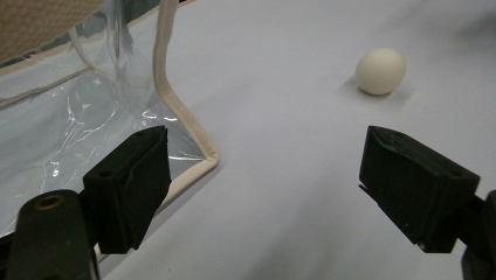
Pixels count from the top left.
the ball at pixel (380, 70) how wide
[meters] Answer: Close to 0.040 m.
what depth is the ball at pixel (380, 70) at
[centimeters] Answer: The depth is 21.2 cm.
